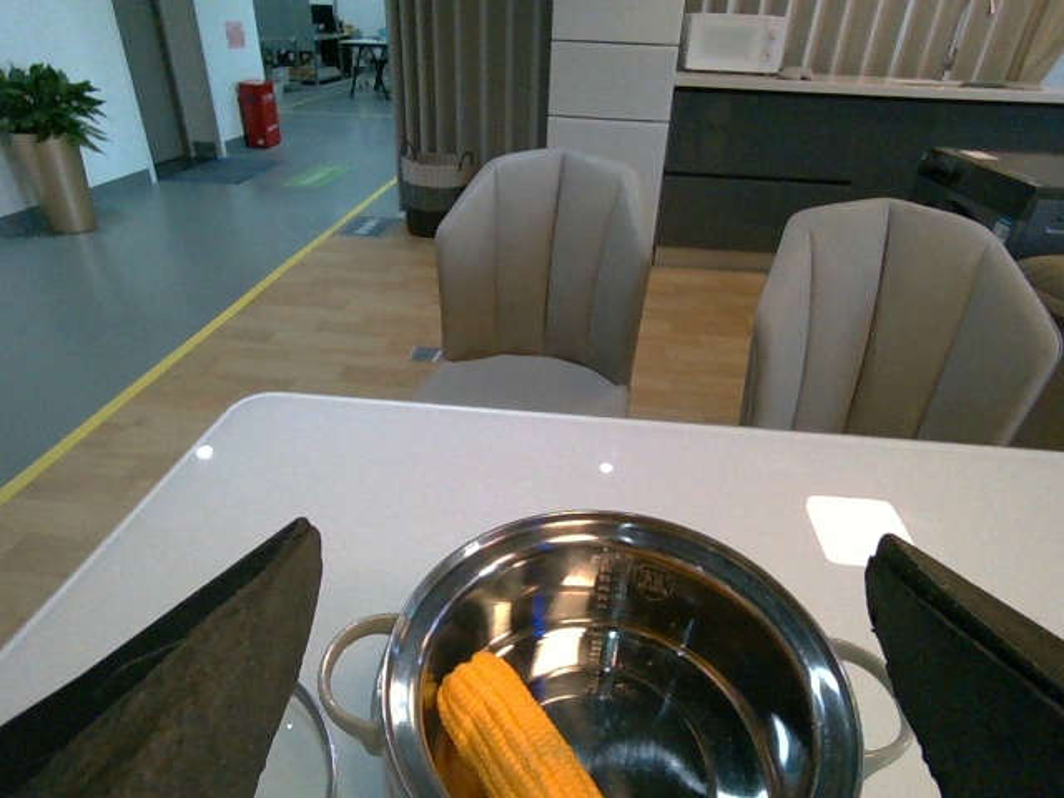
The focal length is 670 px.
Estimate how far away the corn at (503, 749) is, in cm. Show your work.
True size ≈ 4.6 cm
Edges: (473, 771), (548, 718)
Size in pixels = √((548 - 473)² + (771 - 718)²) = 92 px
Depth = focal length · true size / size in pixels = 670 · 4.6 / 92 = 33.5 cm
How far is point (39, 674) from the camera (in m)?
0.496
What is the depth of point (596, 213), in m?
1.446
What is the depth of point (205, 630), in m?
0.073
